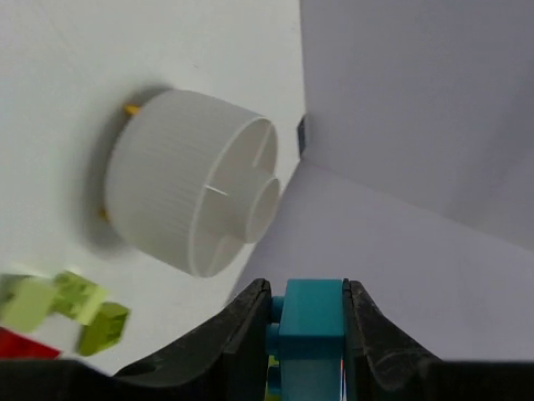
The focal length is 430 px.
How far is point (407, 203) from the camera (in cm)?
91.7
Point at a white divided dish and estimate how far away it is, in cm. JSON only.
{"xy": [192, 186], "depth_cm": 30.1}
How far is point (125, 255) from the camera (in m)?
0.41
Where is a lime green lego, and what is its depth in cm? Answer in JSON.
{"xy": [102, 335], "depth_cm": 39.2}
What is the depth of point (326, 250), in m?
0.88
